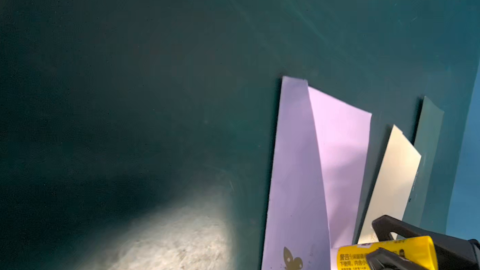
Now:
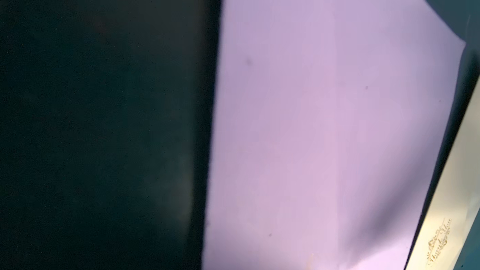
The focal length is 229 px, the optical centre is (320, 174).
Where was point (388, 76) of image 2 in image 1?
[346, 138]
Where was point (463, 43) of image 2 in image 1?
[380, 122]
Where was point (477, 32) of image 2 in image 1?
[386, 117]
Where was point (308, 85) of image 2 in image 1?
[319, 141]
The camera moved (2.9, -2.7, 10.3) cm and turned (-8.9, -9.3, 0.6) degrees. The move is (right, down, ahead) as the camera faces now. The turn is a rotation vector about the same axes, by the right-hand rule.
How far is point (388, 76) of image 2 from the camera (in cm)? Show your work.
Same point in image 1: (346, 138)
Lens distortion: small, but non-square pixels can throw off triangulation
Depth ≈ 8.1 cm
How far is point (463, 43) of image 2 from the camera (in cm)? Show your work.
Same point in image 1: (380, 122)
Lens distortion: small, but non-square pixels can throw off triangulation
Depth ≈ 10.8 cm
